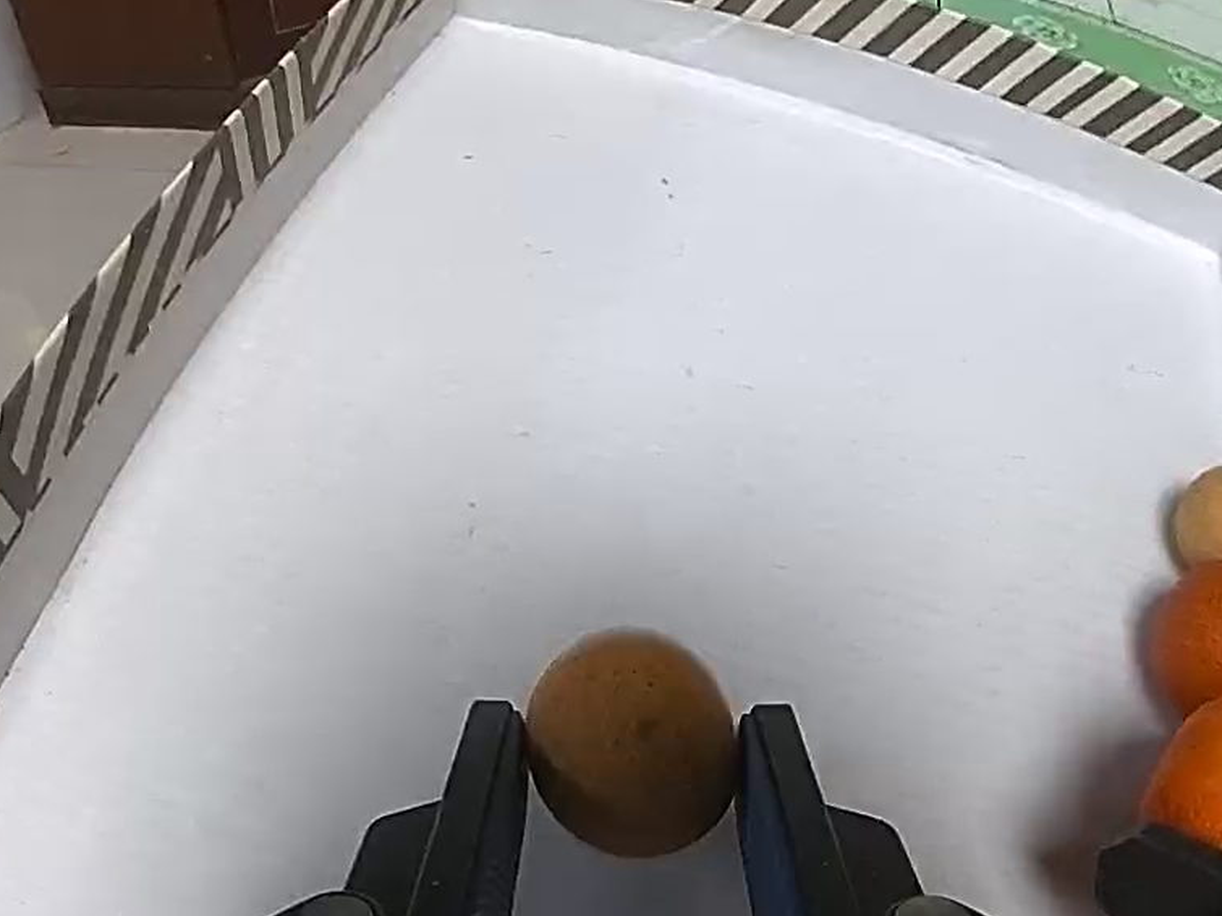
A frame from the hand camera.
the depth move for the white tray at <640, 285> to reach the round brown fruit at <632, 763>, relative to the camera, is closer
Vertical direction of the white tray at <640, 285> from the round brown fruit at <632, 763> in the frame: up
